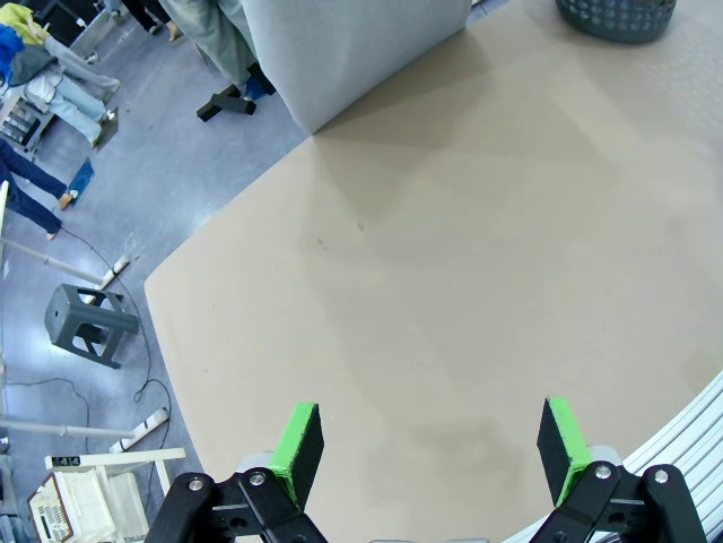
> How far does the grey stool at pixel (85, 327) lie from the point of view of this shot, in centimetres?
~174.8 centimetres.
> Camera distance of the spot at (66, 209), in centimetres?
~258.1 centimetres.
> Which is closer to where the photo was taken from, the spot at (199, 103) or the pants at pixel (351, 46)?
The pants at pixel (351, 46).
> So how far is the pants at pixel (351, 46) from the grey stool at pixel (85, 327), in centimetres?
~198.4 centimetres.
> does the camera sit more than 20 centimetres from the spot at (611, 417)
Yep.
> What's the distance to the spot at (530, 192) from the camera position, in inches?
~17.4 inches.
